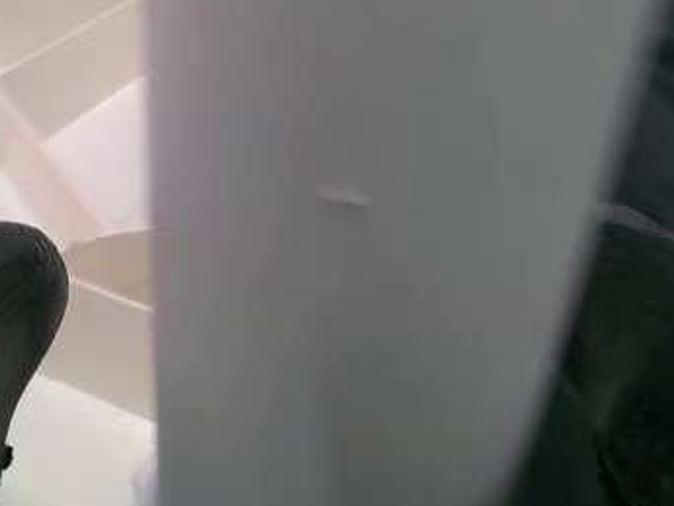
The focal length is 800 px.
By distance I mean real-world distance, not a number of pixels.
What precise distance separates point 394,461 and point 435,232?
22 millimetres

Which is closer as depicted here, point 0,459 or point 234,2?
point 234,2

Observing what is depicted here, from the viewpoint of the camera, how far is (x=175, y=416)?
0.072m

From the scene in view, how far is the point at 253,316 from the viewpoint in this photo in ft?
0.208

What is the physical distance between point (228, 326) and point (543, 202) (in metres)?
0.026

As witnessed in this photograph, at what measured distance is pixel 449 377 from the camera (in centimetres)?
6.6

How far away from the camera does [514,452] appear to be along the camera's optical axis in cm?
7.9

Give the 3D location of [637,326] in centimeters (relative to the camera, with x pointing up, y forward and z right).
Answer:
(-0.6, 7.2, 2.5)

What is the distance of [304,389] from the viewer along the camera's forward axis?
0.216 ft

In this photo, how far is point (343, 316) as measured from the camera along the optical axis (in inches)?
2.45

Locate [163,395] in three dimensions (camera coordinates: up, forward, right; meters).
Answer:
(-0.013, 0.072, -0.016)

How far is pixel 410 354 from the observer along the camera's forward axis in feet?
0.211

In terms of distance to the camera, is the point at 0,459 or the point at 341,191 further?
the point at 0,459

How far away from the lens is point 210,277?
0.063m

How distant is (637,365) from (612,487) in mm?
20

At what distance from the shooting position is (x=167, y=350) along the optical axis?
0.227ft

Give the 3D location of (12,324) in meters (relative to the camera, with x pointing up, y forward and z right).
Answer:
(-0.008, 0.080, -0.034)

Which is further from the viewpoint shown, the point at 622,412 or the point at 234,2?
the point at 622,412

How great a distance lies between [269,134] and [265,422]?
2.6cm
